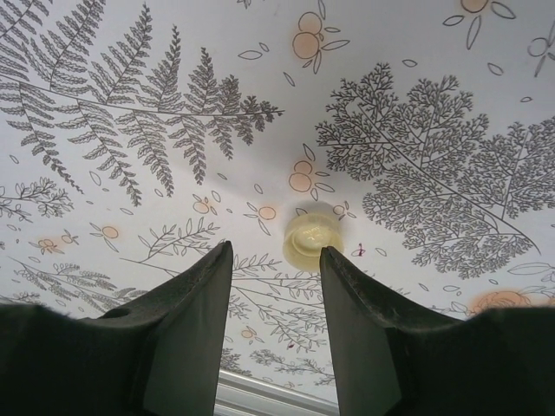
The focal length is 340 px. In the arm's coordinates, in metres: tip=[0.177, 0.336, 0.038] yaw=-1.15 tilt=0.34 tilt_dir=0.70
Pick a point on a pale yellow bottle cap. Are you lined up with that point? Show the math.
Pale yellow bottle cap: pixel (311, 240)
Where the gripper would land: (281, 215)
Gap right in the image ~ 0.016 m
Gap up in the image ~ -0.013 m
Image right, in the arm's axes = (cos(yaw), sin(yaw)) = (cos(-1.15), sin(-1.15)) = (0.408, -0.913)
Image up, in the arm's axes = (-sin(yaw), cos(yaw)) = (0.913, 0.408)
Move = gap right * image right + gap up * image up = 0.016 * (0.408, -0.913) + (-0.013) * (0.913, 0.408) = (-0.005, -0.020) m
Goal = tip + move = (0.177, 0.336) + (-0.005, -0.020) = (0.172, 0.316) m
Length of the move = sqrt((-0.005)**2 + (-0.020)**2) = 0.021 m
Lined up (within 0.02 m)? 0.021 >= 0.02, so no
